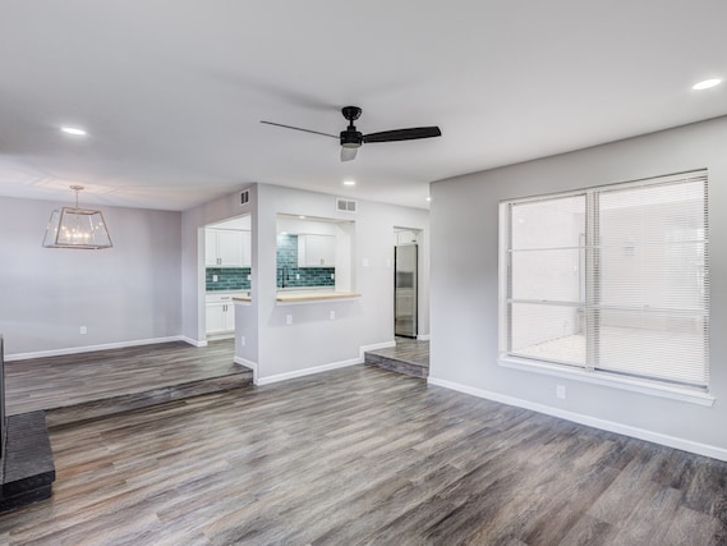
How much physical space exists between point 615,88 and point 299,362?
4.59 m

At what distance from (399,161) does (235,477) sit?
3.10 m

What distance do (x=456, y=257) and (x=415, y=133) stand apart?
2392 millimetres

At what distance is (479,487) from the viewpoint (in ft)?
8.68

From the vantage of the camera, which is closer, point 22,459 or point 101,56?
point 101,56

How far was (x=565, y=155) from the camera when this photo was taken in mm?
3738

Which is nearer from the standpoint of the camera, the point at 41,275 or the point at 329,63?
the point at 329,63

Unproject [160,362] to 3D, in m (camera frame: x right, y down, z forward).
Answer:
(-2.84, 1.25, 5.66)

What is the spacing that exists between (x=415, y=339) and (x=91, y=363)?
5.07m

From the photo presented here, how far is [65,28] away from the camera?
6.12ft

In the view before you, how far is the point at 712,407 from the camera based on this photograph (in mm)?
2936

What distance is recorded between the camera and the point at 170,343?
23.4 feet

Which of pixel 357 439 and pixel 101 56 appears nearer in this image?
pixel 101 56

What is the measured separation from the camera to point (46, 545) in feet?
7.09

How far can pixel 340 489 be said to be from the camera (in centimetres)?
267

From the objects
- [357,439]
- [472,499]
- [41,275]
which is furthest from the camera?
[41,275]

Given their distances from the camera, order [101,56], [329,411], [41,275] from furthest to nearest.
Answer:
[41,275]
[329,411]
[101,56]

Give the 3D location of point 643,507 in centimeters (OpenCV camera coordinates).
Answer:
(173, 145, 241)

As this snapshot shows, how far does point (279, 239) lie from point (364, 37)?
613 cm

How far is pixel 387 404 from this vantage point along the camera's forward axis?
430cm

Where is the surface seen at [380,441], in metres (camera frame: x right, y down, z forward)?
(0.14, 1.43, 3.38)

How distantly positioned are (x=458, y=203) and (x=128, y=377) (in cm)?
446

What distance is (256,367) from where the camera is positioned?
5.14 meters
